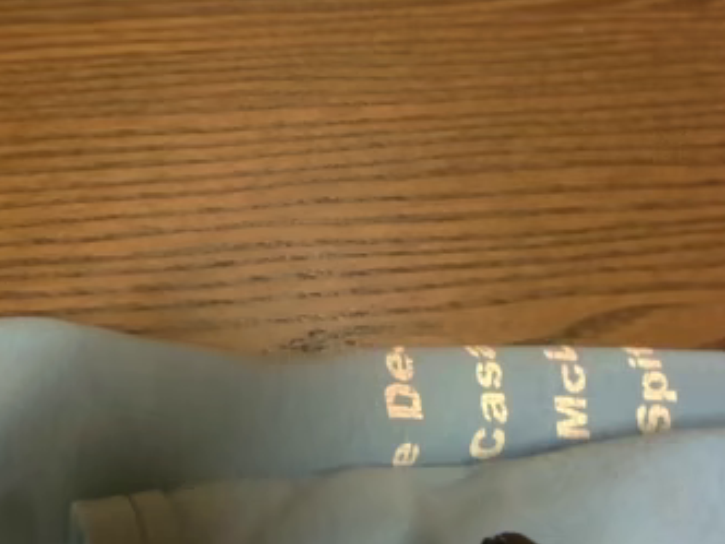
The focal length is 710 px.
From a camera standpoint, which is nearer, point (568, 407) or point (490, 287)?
point (568, 407)

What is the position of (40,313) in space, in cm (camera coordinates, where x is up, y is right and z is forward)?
(-1.0, -7.6, 15.6)

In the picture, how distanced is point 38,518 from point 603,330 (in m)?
0.139

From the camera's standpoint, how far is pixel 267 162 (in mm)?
177

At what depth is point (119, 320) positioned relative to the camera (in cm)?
16.0

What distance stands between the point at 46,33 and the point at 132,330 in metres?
0.079

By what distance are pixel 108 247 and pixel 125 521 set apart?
0.068 meters

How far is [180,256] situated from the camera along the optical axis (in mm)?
167

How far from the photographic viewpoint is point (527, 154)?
0.193 metres

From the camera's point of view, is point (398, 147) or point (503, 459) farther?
point (398, 147)

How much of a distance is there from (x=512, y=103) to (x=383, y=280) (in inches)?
2.31

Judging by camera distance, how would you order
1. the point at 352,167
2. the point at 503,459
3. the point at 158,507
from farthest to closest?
the point at 352,167
the point at 503,459
the point at 158,507

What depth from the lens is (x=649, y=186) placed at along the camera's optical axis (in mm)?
198

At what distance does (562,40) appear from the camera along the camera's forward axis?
20.2cm

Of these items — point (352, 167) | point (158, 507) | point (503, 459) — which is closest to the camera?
point (158, 507)

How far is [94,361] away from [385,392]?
6.0 cm

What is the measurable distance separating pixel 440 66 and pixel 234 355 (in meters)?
0.092

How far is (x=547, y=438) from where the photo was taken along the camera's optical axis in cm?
15.9

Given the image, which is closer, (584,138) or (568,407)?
(568,407)

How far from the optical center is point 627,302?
0.190 meters

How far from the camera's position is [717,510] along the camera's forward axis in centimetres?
15.8

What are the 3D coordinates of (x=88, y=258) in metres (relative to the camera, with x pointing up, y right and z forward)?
(0.003, -0.065, 0.162)

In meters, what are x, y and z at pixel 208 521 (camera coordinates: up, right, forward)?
(-0.048, -0.029, 0.131)
